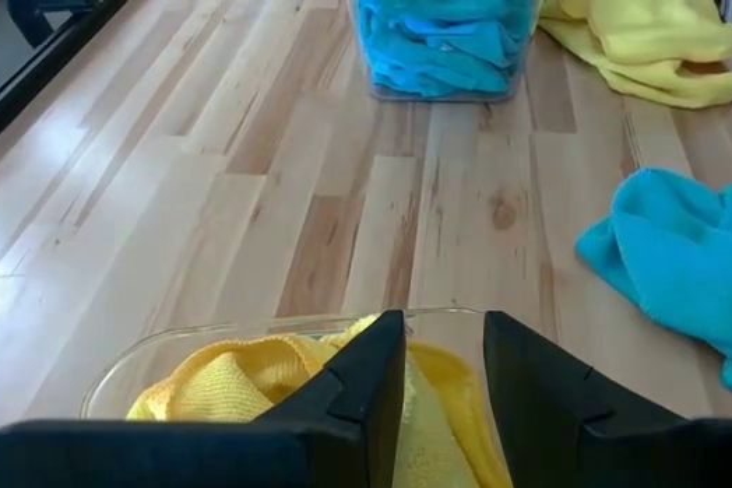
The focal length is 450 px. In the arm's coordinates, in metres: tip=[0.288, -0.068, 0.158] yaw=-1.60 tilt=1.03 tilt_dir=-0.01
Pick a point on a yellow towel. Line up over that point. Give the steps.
Yellow towel: pixel (260, 376)
Going straight down, the gripper lands at: (443, 429)
Offset right in the image ≈ -0.071 m
Offset up in the image ≈ 0.020 m
Image right, in the arm's axes = (cos(yaw), sin(yaw)) = (cos(-1.60), sin(-1.60)) = (-0.029, -1.000)
Image up, in the arm's axes = (-sin(yaw), cos(yaw)) = (1.000, -0.029)
Move = offset right × image right + offset up × image up = -0.071 × (-0.029, -1.000) + 0.020 × (1.000, -0.029) = (0.022, 0.070) m
New position = tip + move = (0.288, -0.068) + (0.022, 0.070) = (0.310, 0.002) m
Length of the move = √(0.022² + 0.070²) = 0.073 m
Lined up to begin with (within 0.02 m)? 0.073 ≥ 0.02, so no
